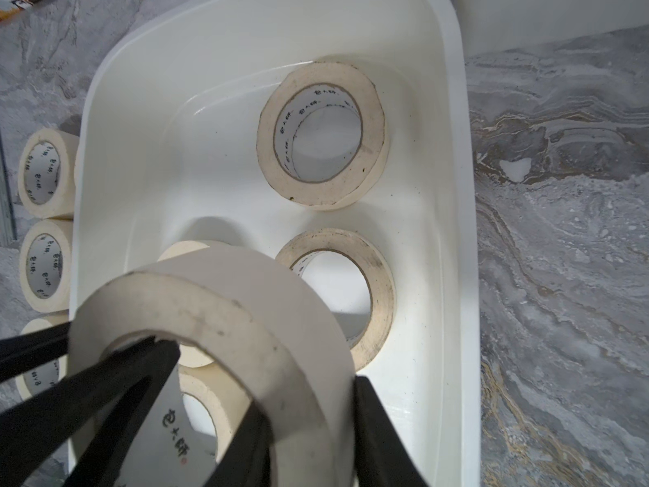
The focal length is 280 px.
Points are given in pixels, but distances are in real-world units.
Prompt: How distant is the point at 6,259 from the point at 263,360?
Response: Approximately 610 millimetres.

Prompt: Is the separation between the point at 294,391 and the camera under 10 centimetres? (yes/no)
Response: yes

